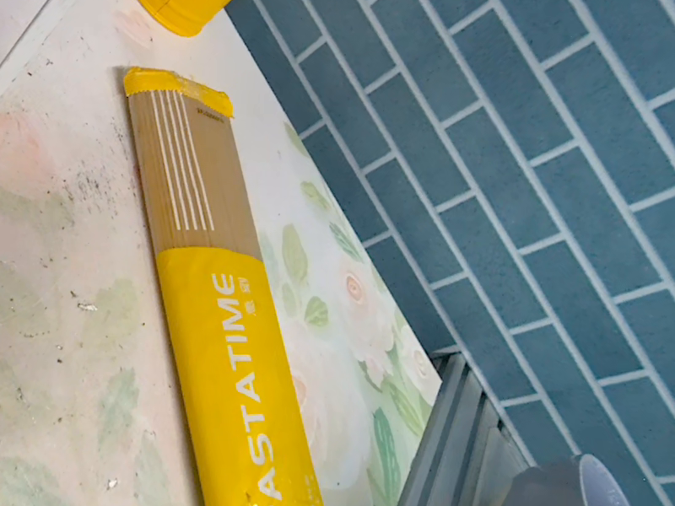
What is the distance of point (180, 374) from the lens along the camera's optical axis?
11.78 inches

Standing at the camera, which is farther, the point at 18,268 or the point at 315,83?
the point at 315,83

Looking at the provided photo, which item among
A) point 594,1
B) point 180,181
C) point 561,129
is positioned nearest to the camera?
point 180,181

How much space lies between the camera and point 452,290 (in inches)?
25.44

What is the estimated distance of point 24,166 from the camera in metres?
0.263

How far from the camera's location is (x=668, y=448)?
2.090 ft

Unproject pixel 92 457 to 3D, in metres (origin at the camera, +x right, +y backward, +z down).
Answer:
(-0.109, -0.240, 0.088)

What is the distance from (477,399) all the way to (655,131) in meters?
0.264

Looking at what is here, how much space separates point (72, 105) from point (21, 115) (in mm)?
41

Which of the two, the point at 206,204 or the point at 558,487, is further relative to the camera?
the point at 558,487

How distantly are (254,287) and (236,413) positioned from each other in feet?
0.256

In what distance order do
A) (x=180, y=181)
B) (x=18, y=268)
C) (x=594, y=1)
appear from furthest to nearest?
(x=594, y=1)
(x=180, y=181)
(x=18, y=268)

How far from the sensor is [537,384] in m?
0.654

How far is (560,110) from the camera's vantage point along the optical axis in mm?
566

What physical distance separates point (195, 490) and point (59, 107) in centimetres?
21.3

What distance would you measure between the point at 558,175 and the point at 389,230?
14.8 centimetres

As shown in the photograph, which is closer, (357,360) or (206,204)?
(206,204)

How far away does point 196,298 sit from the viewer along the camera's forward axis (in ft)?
1.020

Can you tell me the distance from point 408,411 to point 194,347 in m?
0.263

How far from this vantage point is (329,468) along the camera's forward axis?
39.3 centimetres

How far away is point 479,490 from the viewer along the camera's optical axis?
0.563m

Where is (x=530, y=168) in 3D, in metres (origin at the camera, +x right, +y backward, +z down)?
(0.153, -0.586, -0.069)

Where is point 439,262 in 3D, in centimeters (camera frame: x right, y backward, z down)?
(8.9, -64.1, 1.0)
